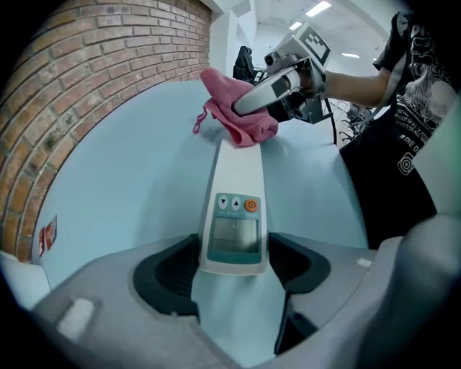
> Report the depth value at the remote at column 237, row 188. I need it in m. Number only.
0.107
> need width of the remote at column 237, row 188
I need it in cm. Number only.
5.8
